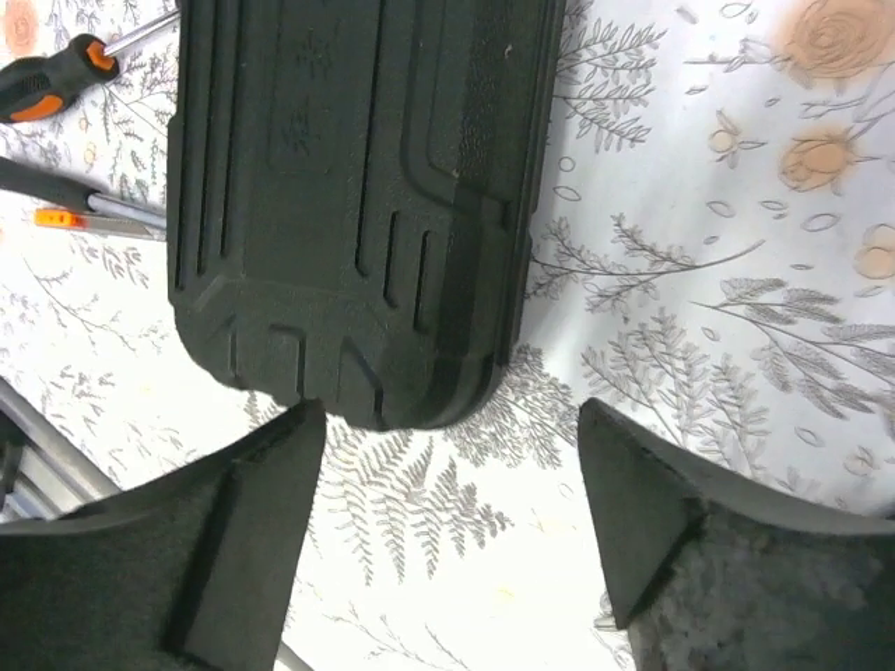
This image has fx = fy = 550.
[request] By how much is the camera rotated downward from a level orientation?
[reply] 64 deg
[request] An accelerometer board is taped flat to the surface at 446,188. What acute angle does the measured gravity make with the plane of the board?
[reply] 88 deg
